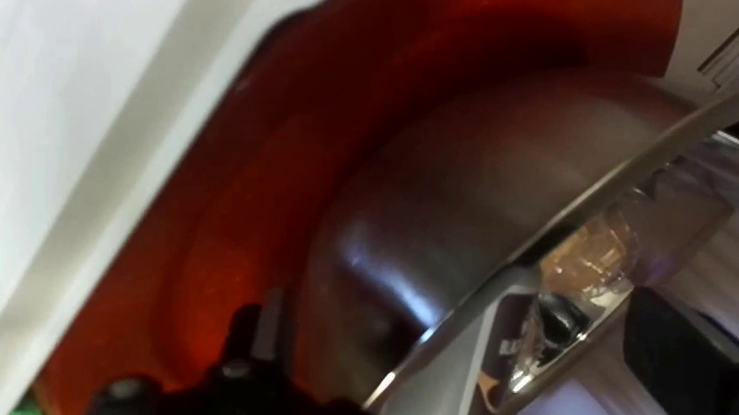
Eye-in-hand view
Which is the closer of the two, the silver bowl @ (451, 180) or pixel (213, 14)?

It looks like pixel (213, 14) is nearer.

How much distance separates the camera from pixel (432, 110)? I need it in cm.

I'd estimate 18.7 cm.

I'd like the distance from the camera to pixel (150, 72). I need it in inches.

3.9 in from the camera.

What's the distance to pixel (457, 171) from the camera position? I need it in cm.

That's 16.4 cm.

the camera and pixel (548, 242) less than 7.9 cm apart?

No.

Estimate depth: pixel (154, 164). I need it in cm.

It's about 10.8 cm away.

